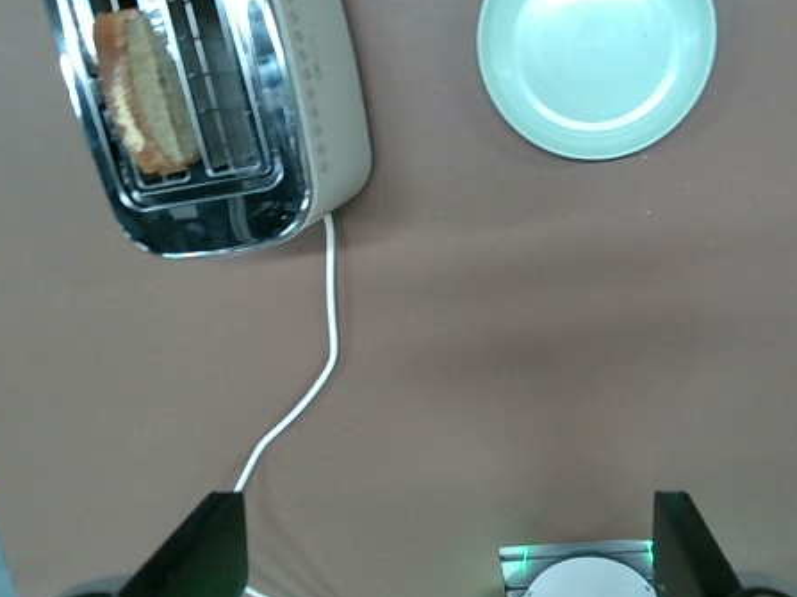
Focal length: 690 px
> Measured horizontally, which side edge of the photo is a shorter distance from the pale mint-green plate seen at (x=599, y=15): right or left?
Right
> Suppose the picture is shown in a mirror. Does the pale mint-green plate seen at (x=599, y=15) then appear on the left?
Yes
